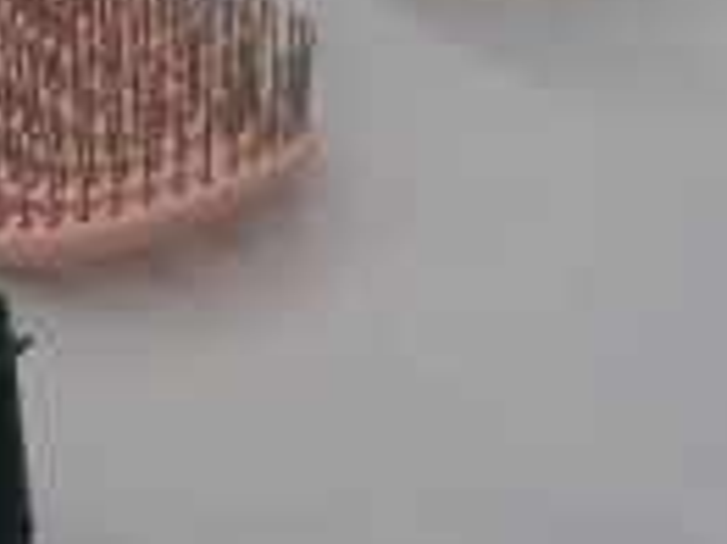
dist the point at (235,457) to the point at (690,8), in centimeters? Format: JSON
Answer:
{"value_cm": 19}
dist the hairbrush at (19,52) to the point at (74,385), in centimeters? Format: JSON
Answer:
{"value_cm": 7}
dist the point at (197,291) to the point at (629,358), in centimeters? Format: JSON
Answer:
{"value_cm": 7}
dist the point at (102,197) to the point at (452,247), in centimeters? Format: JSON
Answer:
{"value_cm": 6}
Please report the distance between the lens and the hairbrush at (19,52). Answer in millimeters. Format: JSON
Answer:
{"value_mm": 217}
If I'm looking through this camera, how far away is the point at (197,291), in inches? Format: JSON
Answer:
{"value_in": 8}
